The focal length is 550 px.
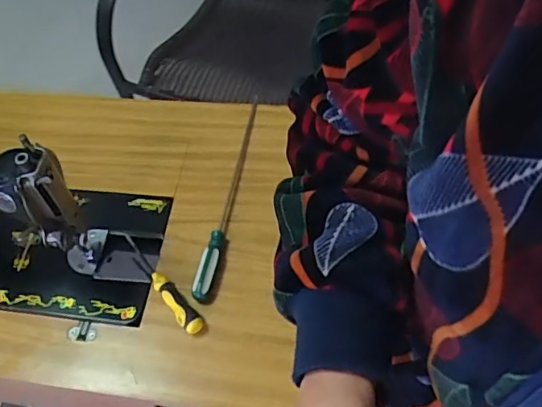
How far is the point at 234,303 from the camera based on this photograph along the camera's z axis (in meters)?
0.624

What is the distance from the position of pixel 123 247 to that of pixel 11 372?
0.194 meters

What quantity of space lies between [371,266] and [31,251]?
1.632 ft

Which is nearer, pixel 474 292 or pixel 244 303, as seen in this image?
pixel 474 292

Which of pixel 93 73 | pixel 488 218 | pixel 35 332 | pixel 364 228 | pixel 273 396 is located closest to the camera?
pixel 488 218

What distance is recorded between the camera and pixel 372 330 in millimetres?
328

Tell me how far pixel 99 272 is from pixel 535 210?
0.542 meters

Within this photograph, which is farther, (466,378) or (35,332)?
(35,332)

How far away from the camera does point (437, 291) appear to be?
11.85 inches

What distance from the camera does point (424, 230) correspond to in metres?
0.294

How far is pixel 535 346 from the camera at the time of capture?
24.8cm

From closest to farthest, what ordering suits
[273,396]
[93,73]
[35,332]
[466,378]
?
1. [466,378]
2. [273,396]
3. [35,332]
4. [93,73]

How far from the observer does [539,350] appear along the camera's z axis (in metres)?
0.248

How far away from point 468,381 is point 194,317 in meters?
0.341

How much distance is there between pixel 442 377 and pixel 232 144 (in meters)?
0.485

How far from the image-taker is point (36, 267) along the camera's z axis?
664mm

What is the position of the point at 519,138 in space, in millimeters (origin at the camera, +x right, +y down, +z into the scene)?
(97, -26, 224)

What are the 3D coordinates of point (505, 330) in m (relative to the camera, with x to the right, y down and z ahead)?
(0.107, 0.058, 0.261)

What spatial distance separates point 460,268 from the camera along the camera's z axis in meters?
0.269

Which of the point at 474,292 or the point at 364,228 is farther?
the point at 364,228

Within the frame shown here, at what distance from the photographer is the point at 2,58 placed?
135.6 cm

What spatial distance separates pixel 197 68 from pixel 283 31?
11.92 inches

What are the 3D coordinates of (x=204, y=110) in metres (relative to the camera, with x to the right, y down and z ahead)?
(-0.097, -0.135, 0.789)
